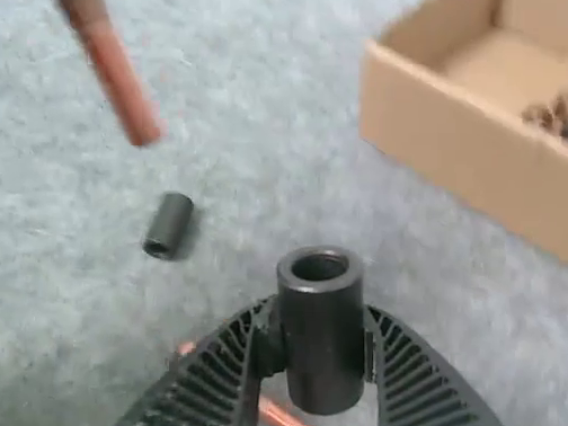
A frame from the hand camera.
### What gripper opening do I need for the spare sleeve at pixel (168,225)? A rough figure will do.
0.02 metres

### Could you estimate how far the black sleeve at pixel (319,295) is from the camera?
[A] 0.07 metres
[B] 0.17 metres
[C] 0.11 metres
C

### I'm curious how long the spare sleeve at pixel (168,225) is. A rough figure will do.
0.04 metres

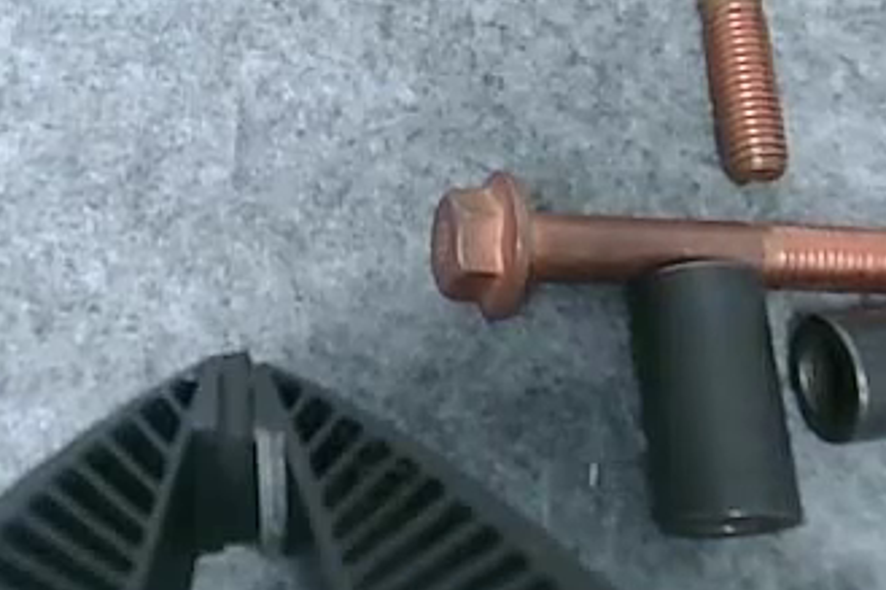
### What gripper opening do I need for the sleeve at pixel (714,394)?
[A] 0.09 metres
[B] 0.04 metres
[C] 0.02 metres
C

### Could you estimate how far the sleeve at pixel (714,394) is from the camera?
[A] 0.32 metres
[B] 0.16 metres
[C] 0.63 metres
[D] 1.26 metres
B

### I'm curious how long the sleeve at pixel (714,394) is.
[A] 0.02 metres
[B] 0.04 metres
B

